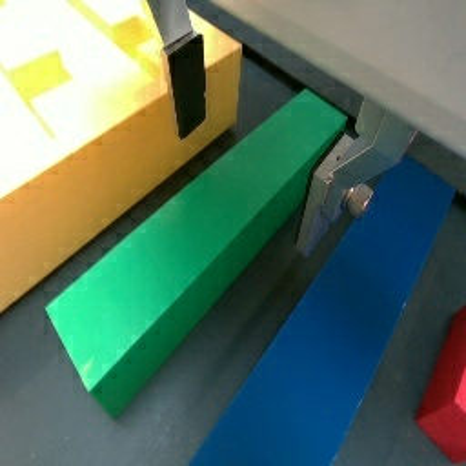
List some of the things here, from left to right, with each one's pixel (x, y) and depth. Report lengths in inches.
1. yellow block: [88, 130], 5.9 in
2. green rectangular block: [117, 324], 4.7 in
3. blue rectangular block: [299, 405], 4.3 in
4. red block: [441, 414], 5.1 in

